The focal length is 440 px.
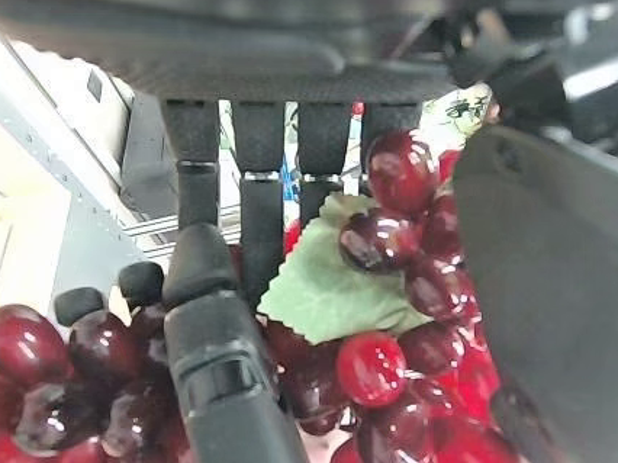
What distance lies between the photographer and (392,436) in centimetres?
10.6

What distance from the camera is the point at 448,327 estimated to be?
0.342 ft

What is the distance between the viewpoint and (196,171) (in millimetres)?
127

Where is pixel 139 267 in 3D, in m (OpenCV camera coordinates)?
(-0.061, 0.013, 0.153)

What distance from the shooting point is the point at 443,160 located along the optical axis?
0.112m

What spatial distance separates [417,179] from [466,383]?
56 mm

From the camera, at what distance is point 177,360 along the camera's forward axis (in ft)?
0.315

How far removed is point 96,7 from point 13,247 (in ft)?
1.622

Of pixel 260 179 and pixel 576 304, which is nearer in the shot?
pixel 576 304

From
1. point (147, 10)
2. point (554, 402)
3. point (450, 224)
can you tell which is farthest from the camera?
point (450, 224)

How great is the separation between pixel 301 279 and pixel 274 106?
4.2 centimetres

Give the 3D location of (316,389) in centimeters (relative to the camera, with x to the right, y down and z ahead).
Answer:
(0.2, 3.9, 10.8)

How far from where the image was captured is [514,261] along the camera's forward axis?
0.229ft

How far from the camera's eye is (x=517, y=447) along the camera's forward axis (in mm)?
98

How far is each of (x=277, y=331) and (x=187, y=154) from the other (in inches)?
2.21

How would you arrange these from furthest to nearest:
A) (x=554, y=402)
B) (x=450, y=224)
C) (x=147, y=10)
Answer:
1. (x=450, y=224)
2. (x=554, y=402)
3. (x=147, y=10)

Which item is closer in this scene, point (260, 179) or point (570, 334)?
point (570, 334)

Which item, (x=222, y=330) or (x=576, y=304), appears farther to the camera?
(x=222, y=330)

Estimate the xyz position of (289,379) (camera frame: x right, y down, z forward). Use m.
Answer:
(-0.005, 0.038, 0.111)

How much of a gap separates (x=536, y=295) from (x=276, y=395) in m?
0.057

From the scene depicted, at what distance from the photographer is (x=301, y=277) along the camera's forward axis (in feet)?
0.354

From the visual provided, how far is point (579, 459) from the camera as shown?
74 mm

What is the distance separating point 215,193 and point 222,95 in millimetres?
53
